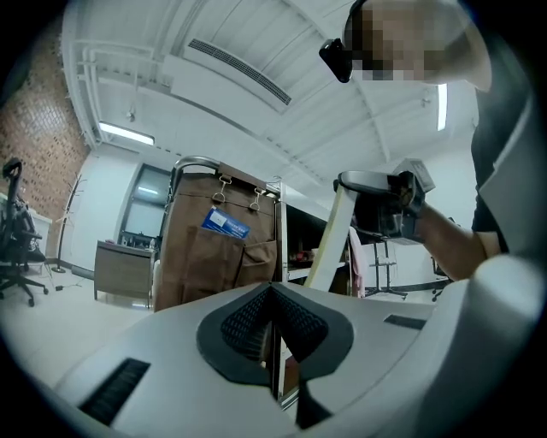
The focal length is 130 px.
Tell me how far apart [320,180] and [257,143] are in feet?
7.740

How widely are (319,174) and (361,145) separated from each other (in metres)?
1.443

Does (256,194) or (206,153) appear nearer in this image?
(256,194)

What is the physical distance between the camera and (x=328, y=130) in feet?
6.977

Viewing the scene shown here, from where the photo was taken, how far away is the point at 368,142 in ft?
7.281

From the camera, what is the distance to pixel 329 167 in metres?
3.206

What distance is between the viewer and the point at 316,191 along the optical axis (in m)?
4.076

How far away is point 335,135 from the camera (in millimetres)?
2220

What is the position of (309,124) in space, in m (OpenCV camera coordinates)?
(0.683, -1.738, 2.038)

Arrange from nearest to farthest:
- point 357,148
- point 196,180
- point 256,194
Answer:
point 196,180 → point 256,194 → point 357,148

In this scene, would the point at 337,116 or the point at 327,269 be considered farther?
the point at 337,116

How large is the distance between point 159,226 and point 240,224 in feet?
10.452

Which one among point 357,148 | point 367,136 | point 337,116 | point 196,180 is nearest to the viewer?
point 196,180

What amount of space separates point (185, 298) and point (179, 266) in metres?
0.070

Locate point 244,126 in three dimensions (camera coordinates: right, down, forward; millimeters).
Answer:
(-430, -1367, 1656)

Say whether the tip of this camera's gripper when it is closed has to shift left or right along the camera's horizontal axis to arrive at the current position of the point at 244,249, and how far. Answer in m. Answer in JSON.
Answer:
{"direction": "left", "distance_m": 0.069}

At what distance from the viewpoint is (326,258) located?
16.7 cm

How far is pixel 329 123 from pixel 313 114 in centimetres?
38.4

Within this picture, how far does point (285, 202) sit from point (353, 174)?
0.902 feet

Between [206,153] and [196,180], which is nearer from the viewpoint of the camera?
[196,180]

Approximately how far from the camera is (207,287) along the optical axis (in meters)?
0.231

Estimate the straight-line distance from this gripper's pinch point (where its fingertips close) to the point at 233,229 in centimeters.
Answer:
18.1

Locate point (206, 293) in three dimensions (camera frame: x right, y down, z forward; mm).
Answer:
(-139, 158, 229)

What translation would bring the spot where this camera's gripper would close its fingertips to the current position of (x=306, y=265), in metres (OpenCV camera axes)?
(0.169, 0.199, 0.539)

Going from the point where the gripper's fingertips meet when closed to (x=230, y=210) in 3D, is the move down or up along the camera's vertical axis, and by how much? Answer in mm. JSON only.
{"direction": "up", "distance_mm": 74}

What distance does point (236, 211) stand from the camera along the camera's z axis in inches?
13.17

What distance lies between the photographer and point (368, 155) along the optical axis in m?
2.598
